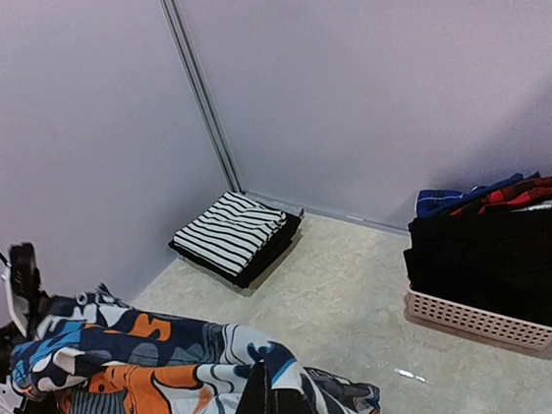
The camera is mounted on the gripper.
**Please tell me the depth of the surface at <244, 86> as seen from the camera. I need it in centimeters. Round it.**
76 centimetres

**Please tell me the depth of the surface at <479, 251> as seen from the camera. I need it in centimeters. Round it.**
46 centimetres

**Please tell me the depth of the surface at <28, 123> as seen from the camera. I need it in centimeters. Round it.**
52 centimetres

**Please tell me the depth of the surface at <531, 321> as seen from the camera. I need it in centimeters. Round it.**
41 centimetres

**Please tell me the depth of the surface at <180, 226> as seen from the camera. I need it in centimeters. Round it.**
90 centimetres

**Please tell me the depth of the surface at <69, 62> as seen from the camera. I need it in centimeters. Round it.**
56 centimetres

